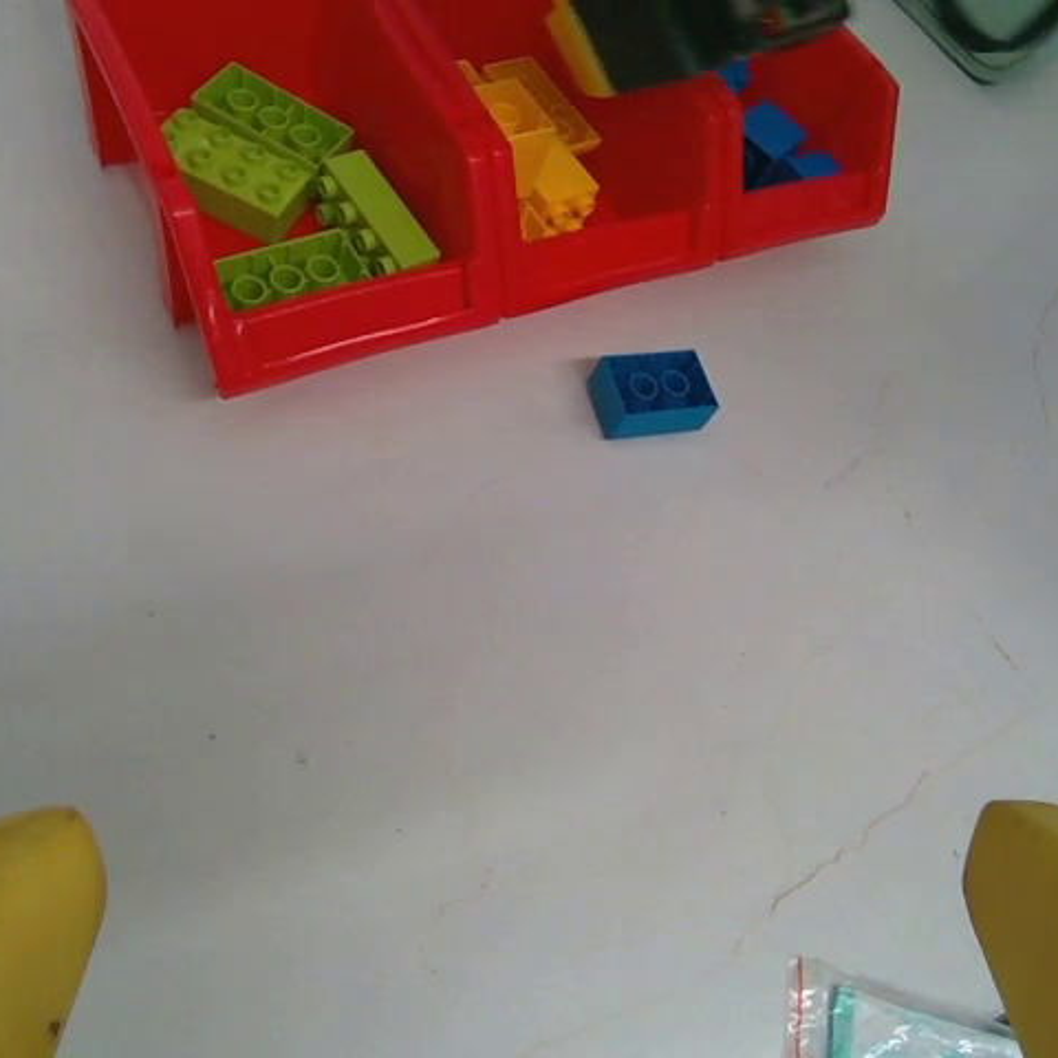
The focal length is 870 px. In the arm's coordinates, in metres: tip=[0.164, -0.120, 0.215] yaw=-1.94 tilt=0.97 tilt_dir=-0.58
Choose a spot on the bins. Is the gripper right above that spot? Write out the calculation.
Bins: at (362, 342)
Going straight down, the gripper lands at: (342, 941)
Error right in the image ≈ -0.014 m, after correcting for the viewing angle (in raw pixels, the point is right of the landing spot)
Error up in the image ≈ 0.204 m
Image right, in the arm's axes = (cos(yaw), sin(yaw)) = (cos(-1.94), sin(-1.94)) = (-0.361, -0.933)
Image up, in the arm's axes = (-sin(yaw), cos(yaw)) = (0.933, -0.361)
Move = error right × image right + error up × image up = -0.014 × (-0.361, -0.933) + 0.204 × (0.933, -0.361) = (0.195, -0.061) m
Target = tip + move = (0.164, -0.120) + (0.195, -0.061) = (0.359, -0.181) m
Length of the move = √(0.195² + (-0.061)²) = 0.204 m
Lined up (within 0.02 m)? 0.204 ≥ 0.02, so no
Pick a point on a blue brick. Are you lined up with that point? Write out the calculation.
Blue brick: at (653, 393)
Going straight down, the gripper lands at: (342, 941)
Error right in the image ≈ 0.108 m
Error up in the image ≈ 0.210 m
Image right, in the arm's axes = (cos(yaw), sin(yaw)) = (cos(-1.94), sin(-1.94)) = (-0.361, -0.933)
Image up, in the arm's axes = (-sin(yaw), cos(yaw)) = (0.933, -0.361)
Move = error right × image right + error up × image up = 0.108 × (-0.361, -0.933) + 0.210 × (0.933, -0.361) = (0.157, -0.177) m
Target = tip + move = (0.164, -0.120) + (0.157, -0.177) = (0.321, -0.297) m
Length of the move = √(0.157² + (-0.177)²) = 0.237 m
Lined up (within 0.02 m)? 0.237 ≥ 0.02, so no
